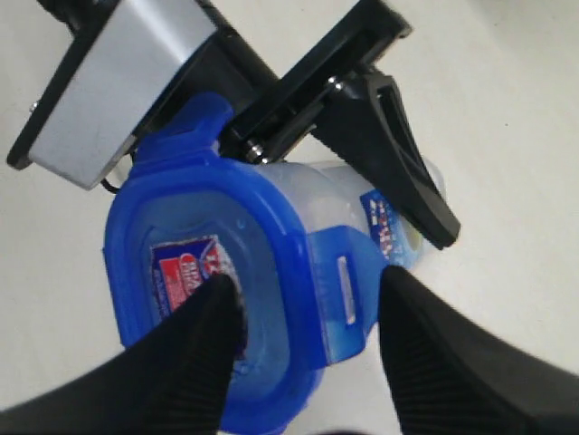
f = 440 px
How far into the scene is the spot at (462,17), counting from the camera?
31.2 cm
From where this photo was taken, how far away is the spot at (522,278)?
27.5 cm
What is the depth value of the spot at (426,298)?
9.7 cm
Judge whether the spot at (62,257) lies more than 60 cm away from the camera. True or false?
false
